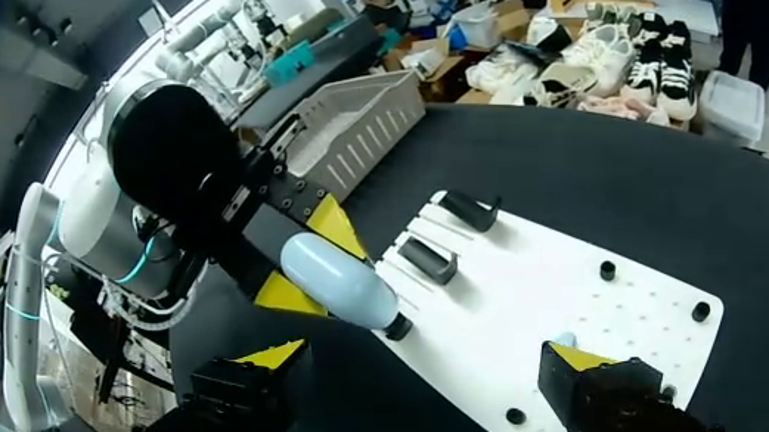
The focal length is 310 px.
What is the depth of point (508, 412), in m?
0.17
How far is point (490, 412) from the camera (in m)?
0.18
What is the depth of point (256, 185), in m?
0.16
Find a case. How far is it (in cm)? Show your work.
Location: (341, 282)
Endpoints: (325, 307), (355, 257)
Size in the image = sqrt((355 - 325)**2 + (307 - 257)**2) = 58 px
True size ~ 2.3 cm
Depth = focal length * true size / size in the image = 310 * 2.3 / 58 = 12.3 cm
